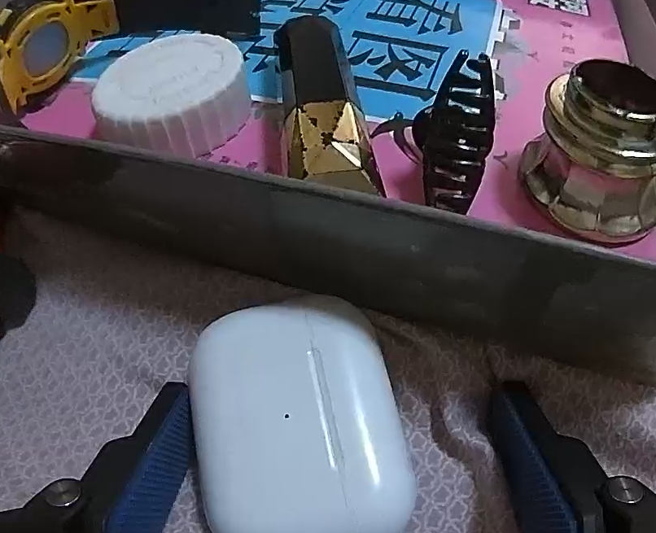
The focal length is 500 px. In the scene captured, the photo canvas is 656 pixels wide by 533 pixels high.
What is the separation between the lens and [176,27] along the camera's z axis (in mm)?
176

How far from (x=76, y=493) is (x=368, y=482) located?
0.053 meters

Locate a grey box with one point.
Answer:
(277, 230)

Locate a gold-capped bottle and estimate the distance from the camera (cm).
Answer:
(602, 149), 10.0 cm

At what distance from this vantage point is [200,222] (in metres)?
0.113

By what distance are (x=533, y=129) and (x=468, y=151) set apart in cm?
4.4

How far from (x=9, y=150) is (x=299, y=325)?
96 millimetres

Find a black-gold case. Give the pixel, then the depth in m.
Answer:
(325, 108), 0.116 m

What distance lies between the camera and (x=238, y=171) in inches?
3.72

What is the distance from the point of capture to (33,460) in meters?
0.104

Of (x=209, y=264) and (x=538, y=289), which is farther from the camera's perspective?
(x=209, y=264)

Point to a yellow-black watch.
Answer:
(41,51)

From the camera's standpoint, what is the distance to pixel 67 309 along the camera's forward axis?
5.15 inches

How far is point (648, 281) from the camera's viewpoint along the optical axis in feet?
0.257

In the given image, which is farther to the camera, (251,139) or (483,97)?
(251,139)

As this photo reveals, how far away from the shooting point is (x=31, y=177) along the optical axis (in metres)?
0.127

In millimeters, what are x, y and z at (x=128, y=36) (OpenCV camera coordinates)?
(-90, -101, 194)

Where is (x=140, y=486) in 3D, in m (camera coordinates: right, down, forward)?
(-0.034, 0.040, 0.081)

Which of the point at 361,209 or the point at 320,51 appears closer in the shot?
the point at 361,209

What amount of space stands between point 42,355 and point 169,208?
58 mm

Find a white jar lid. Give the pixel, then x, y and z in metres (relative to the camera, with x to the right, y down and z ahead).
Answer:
(171, 92), at (-0.045, -0.050, 0.133)

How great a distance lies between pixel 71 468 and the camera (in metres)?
0.104
